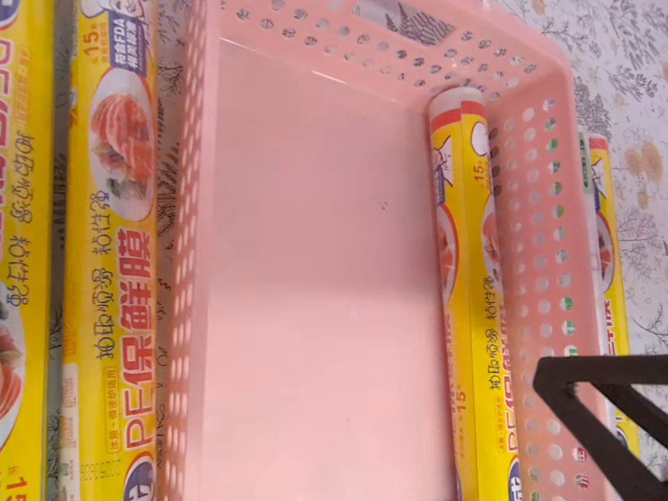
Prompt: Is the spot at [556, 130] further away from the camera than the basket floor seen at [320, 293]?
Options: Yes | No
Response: Yes

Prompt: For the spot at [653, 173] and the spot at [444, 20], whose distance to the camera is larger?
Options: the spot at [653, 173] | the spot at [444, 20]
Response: the spot at [653, 173]

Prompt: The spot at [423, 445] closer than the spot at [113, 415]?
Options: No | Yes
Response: No

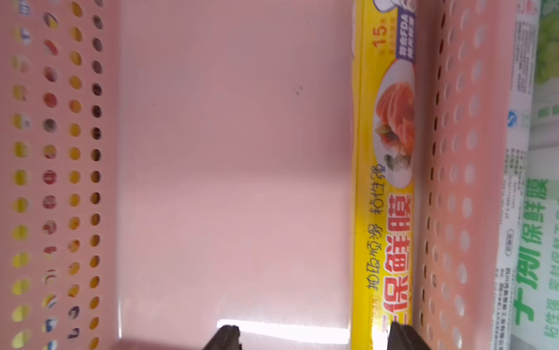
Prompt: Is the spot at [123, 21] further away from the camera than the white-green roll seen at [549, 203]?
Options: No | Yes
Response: Yes

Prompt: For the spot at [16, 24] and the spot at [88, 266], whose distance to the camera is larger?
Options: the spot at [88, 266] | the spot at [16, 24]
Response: the spot at [88, 266]

